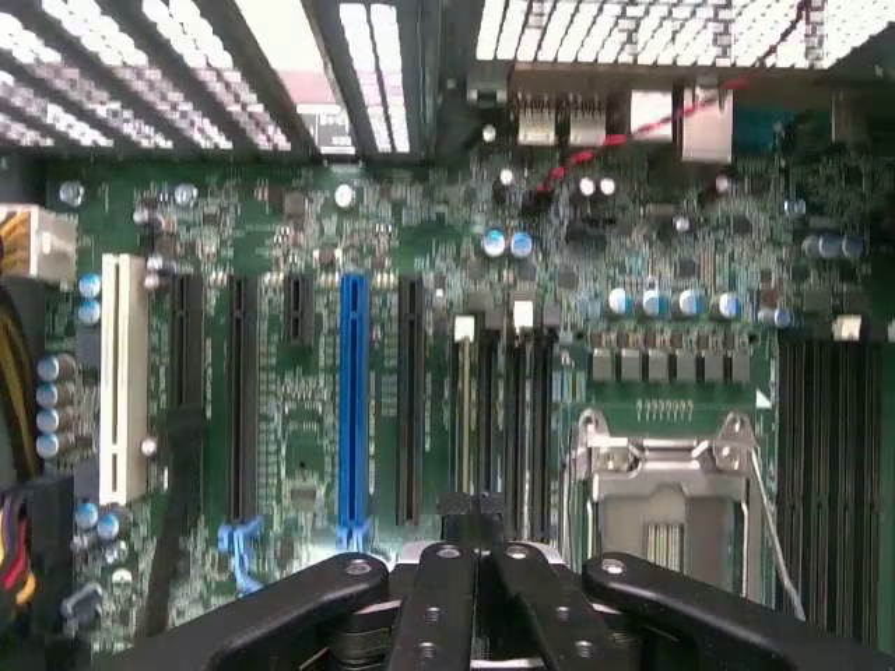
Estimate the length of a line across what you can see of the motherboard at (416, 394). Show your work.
Actual size ≈ 26.3 cm
Edges: (76, 407), (779, 382)
Size in pixels = √((779 - 76)² + (407 - 382)²) = 703 px
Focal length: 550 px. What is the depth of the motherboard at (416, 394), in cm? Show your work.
Distance from the camera = focal length × actual size / size in pixels = 550 × 26.3 / 703 = 20.6 cm
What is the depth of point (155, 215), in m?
0.20
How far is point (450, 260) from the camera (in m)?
0.20
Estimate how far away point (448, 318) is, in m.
0.20
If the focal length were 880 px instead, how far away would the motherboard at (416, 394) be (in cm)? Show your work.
Distance from the camera = focal length × actual size / size in pixels = 880 × 26.3 / 703 = 32.9 cm
